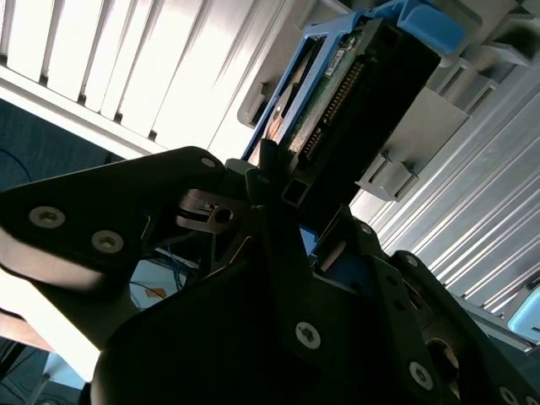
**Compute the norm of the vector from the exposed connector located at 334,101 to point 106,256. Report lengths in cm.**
Approximately 9.0 centimeters.

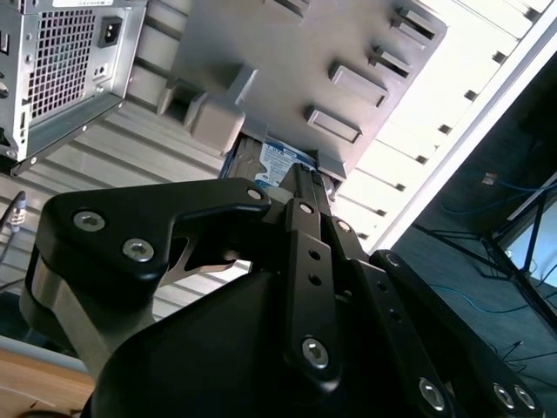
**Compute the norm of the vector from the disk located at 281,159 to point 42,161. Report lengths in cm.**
Approximately 29.2 centimeters.

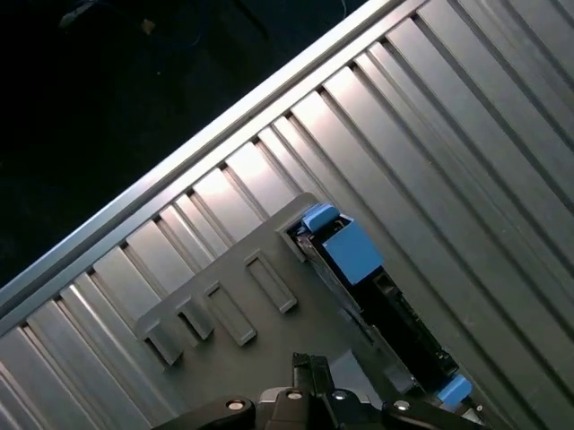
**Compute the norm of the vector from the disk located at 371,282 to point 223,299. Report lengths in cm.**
Approximately 17.4 centimeters.

